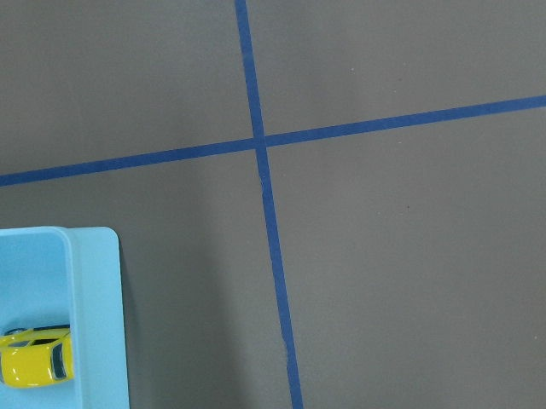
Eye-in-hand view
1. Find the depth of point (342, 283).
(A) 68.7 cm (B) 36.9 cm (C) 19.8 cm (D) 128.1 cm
B
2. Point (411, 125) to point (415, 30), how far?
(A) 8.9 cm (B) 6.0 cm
A
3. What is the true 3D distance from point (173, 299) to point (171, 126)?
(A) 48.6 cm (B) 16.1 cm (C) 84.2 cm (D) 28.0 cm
B
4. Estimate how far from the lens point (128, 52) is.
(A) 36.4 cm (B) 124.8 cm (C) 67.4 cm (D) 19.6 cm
A
